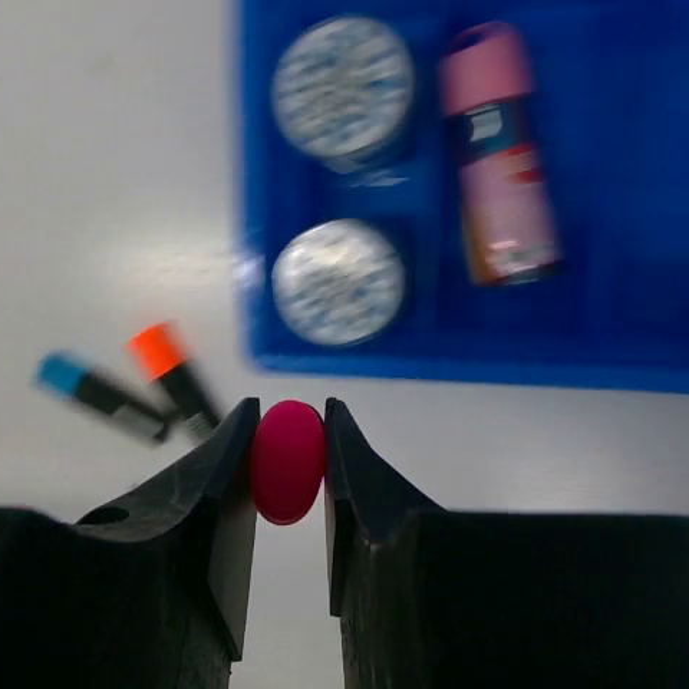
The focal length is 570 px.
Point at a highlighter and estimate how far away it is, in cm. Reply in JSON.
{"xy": [289, 462], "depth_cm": 9.9}
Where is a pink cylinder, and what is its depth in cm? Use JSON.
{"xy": [501, 151], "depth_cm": 28.6}
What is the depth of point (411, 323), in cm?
34.5
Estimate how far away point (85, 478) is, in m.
0.437
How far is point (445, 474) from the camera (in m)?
0.366
